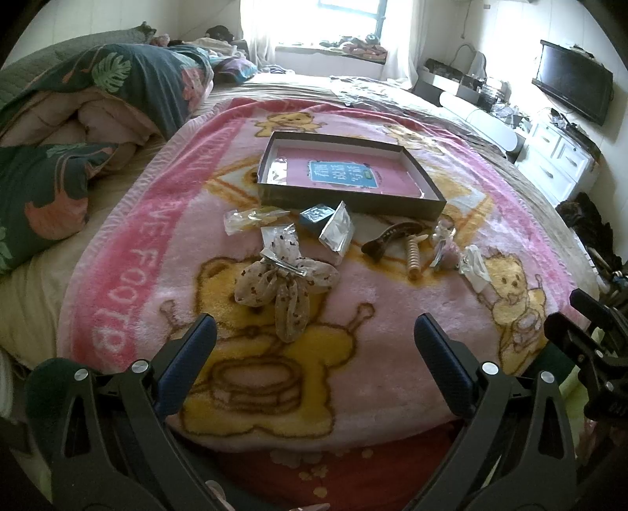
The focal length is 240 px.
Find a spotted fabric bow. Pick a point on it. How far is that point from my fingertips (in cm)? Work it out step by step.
Where the fingertips would meet: pixel (312, 313), depth ~ 13.1 cm
Spotted fabric bow: pixel (262, 282), depth ~ 21.5 cm
Forward = object depth - fingertip depth = 21.5 - 13.1 = 8.4 cm
Right of the fingertips ~ -4.6 cm
Down from the fingertips ~ -0.6 cm
Straight-line distance = sqrt(forward**2 + right**2 + down**2) = sqrt(8.4**2 + (-4.6)**2 + (-0.6)**2) = 9.6 cm
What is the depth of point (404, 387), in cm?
20.0
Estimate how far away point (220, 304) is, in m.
0.227
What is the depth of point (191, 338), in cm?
8.6
